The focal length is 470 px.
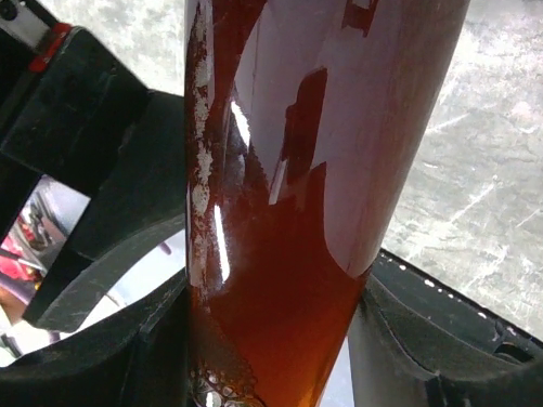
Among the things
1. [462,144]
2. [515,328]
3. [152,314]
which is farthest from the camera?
[515,328]

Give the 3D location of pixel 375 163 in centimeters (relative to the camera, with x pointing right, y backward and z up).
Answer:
(2.0, -9.0, 0.8)

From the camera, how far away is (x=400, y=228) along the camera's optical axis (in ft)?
0.999

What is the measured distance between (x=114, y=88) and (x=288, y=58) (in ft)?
0.382

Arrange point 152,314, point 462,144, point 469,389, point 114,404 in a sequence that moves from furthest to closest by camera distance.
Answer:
point 462,144 → point 152,314 → point 114,404 → point 469,389

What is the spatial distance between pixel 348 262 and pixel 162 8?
1.087ft

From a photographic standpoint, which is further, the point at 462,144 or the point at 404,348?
the point at 462,144

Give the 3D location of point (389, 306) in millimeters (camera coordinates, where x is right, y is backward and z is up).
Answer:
(25, -99, -22)

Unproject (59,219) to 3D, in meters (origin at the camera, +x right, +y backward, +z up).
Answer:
(-0.401, -0.908, -0.030)

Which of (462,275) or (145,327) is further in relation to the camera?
(462,275)

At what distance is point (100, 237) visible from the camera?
0.563 feet

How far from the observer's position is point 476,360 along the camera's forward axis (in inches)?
2.69

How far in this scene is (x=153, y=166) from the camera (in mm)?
174

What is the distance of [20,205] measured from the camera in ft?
0.583

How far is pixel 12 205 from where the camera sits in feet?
0.579

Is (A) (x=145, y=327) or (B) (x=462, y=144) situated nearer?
(A) (x=145, y=327)

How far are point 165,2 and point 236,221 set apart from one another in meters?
0.320

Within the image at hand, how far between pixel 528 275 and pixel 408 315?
0.196 m

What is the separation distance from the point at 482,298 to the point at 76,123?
9.67 inches

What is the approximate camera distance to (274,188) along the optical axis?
0.295 feet

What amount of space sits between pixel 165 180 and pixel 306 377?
0.089 meters

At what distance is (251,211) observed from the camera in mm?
93

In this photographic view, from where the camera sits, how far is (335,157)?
8.7 cm
